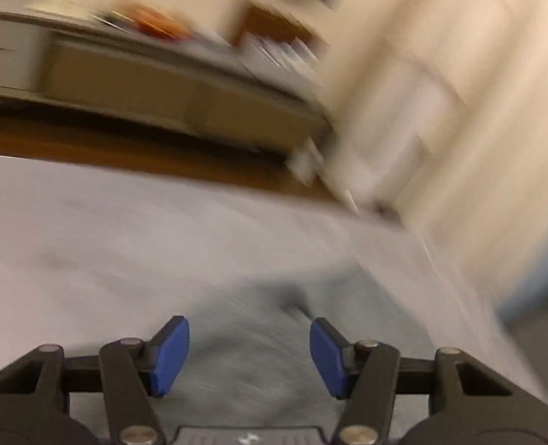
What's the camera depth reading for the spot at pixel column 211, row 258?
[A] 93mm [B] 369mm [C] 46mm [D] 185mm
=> B
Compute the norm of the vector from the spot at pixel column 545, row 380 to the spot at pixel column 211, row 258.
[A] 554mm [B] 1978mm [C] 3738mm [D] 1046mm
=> D
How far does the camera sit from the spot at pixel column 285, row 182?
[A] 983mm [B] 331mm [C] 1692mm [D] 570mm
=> C
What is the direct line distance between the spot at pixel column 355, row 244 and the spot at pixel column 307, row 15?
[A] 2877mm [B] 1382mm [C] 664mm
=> B
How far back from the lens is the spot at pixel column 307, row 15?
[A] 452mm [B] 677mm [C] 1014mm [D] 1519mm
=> D
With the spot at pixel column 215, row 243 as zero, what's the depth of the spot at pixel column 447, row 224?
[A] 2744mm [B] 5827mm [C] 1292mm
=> C
